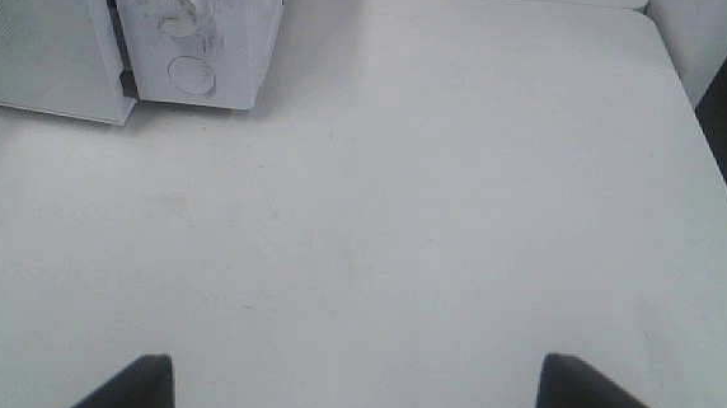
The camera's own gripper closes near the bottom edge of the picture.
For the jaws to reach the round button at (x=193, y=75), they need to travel one hundred nineteen millimetres to the left, twelve millimetres up and four hundred six millimetres forward.
